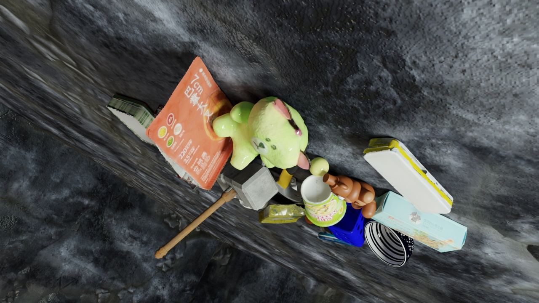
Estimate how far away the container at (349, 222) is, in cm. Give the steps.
Edges: (328, 226), (362, 245)
Real span across the view ≈ 9.6 cm
Apparent span = √((362 − 328)² + (245 − 226)²) = 39 px
Focal length ≈ 390 px
Distance = focal length × real span ÷ apparent span = 390 × 9.6 ÷ 39 = 96.0 cm
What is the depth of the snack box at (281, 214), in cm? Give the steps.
Edges: (258, 214), (304, 213)
Real span across the view ≈ 14.3 cm
Apparent span = √((304 − 258)² + (214 − 213)²) = 46 px
Distance = focal length × real span ÷ apparent span = 390 × 14.3 ÷ 46 = 121.2 cm
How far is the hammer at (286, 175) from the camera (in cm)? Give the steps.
Edges: (302, 136), (297, 202)
Real span across the view ≈ 14.9 cm
Apparent span = √((302 − 297)² + (202 − 136)²) = 66 px
Distance = focal length × real span ÷ apparent span = 390 × 14.9 ÷ 66 = 88.0 cm
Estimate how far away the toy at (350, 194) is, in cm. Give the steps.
Edges: (325, 173), (375, 211)
Real span across the view ≈ 12.6 cm
Apparent span = √((375 − 325)² + (211 − 173)²) = 63 px
Distance = focal length × real span ÷ apparent span = 390 × 12.6 ÷ 63 = 78.0 cm
